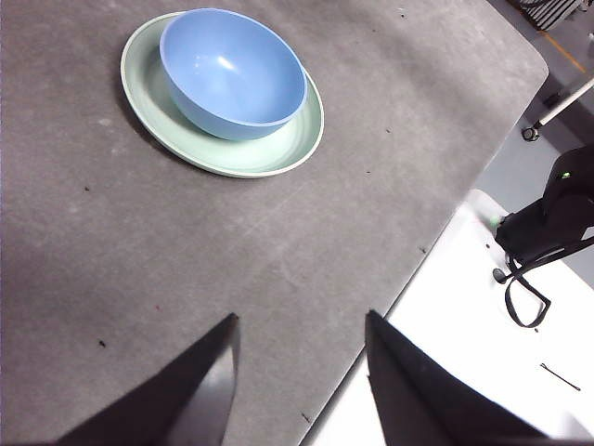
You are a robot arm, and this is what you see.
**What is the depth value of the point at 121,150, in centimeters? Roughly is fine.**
Close to 36 cm.

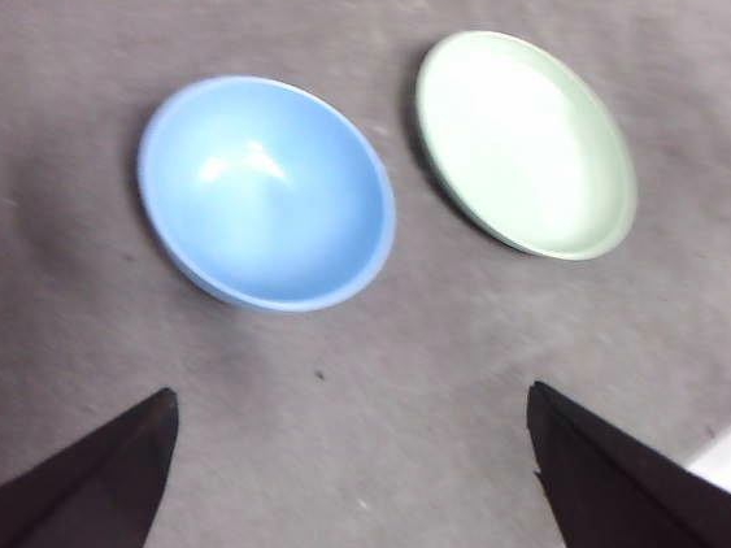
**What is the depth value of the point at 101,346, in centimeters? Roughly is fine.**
Close to 30 cm.

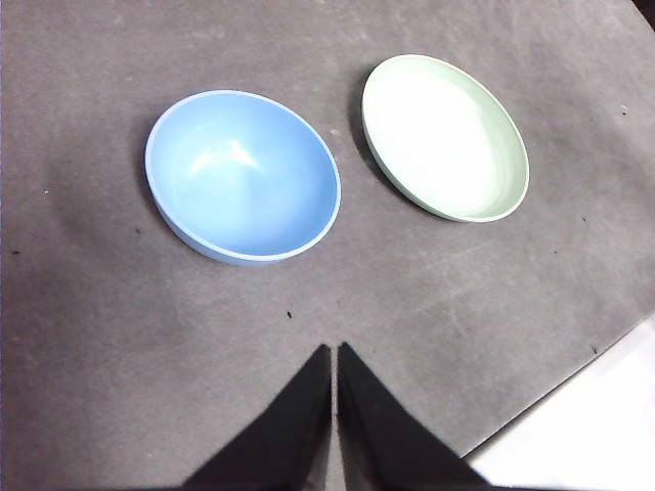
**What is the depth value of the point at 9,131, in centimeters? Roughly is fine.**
Close to 32 cm.

